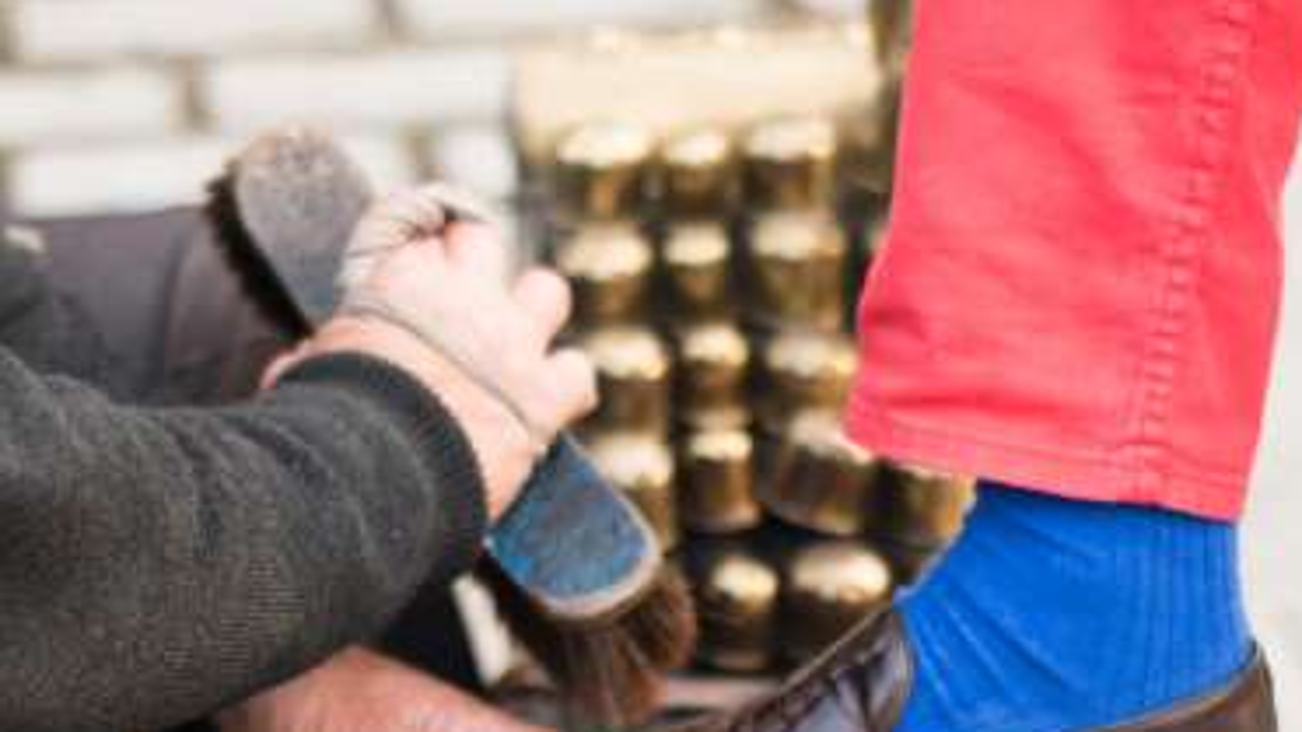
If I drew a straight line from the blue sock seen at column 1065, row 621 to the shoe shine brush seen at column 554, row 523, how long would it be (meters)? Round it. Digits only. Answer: 0.2
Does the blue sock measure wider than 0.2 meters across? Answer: Nope.
